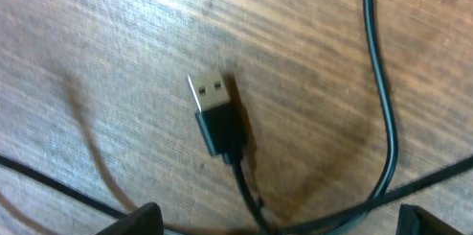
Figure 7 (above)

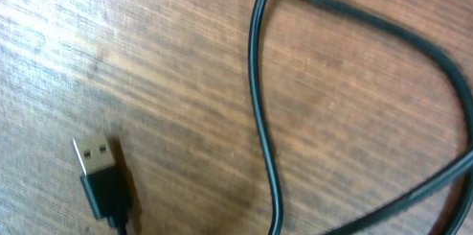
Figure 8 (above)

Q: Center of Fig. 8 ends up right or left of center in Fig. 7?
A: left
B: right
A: B
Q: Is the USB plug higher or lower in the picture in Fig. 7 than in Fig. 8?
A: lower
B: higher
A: B
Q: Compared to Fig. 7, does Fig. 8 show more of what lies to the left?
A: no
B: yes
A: A
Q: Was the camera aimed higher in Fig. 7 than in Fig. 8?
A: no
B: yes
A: A
